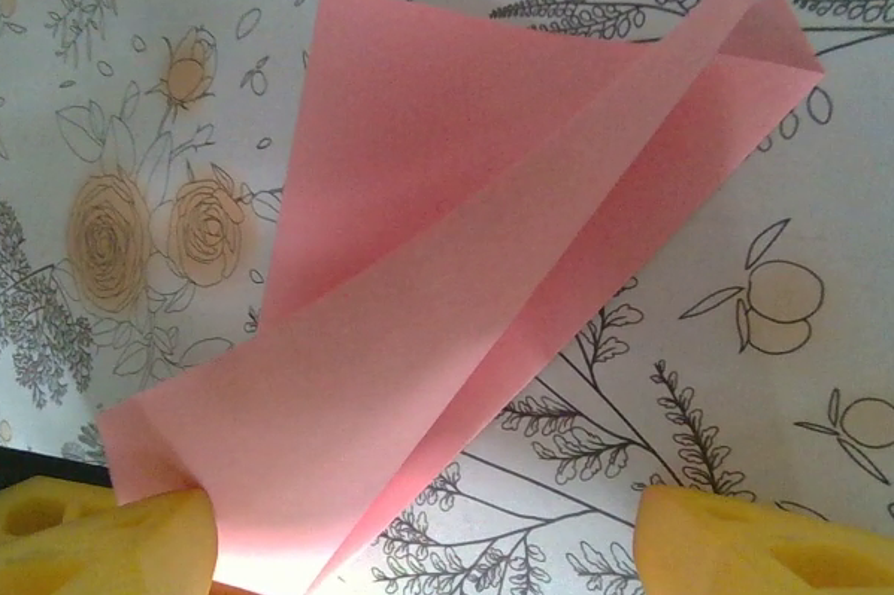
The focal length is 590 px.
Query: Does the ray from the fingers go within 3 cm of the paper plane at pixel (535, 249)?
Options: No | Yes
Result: No
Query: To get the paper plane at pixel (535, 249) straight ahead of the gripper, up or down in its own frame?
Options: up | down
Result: up
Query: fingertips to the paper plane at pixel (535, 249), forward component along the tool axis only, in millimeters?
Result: 13 mm
